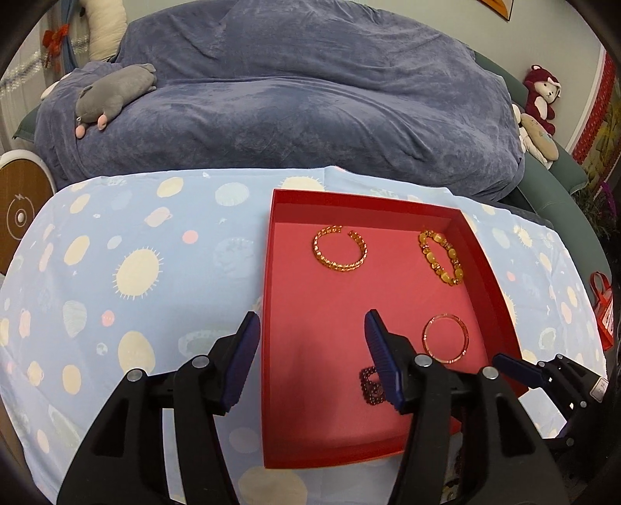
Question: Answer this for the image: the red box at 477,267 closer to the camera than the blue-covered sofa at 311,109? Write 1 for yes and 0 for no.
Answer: 1

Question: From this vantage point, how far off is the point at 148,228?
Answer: 247mm

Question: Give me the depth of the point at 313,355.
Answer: 190mm

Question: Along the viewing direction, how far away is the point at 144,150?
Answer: 594mm

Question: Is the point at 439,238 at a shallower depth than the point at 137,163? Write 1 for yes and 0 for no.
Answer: 1

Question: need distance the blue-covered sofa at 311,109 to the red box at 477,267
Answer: 656mm

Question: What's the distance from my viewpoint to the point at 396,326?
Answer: 215mm

